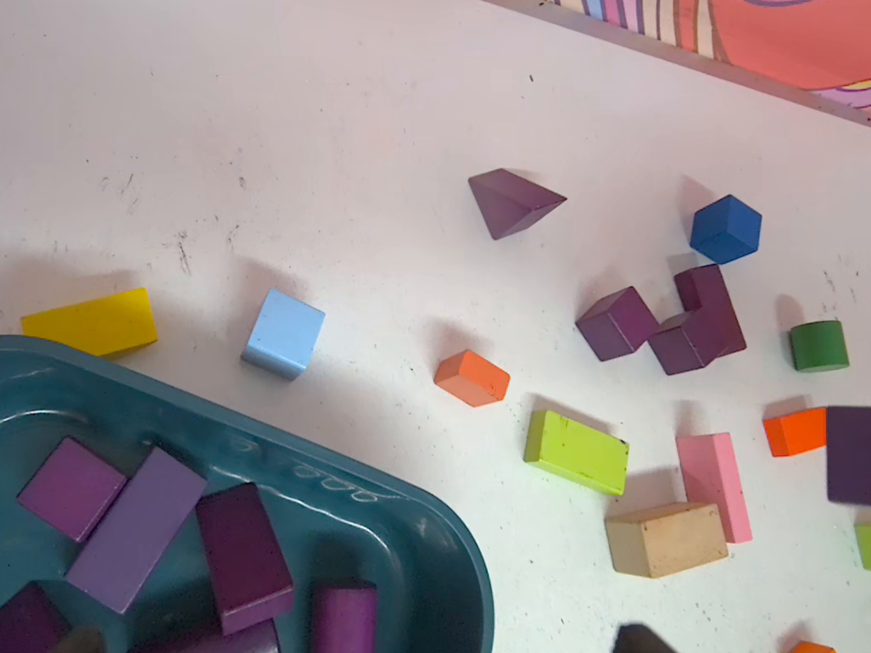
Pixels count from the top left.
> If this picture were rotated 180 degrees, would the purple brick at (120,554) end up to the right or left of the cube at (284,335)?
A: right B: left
A
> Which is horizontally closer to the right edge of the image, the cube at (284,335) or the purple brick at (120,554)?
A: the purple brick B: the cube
B
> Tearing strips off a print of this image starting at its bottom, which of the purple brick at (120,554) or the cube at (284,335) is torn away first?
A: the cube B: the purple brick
B
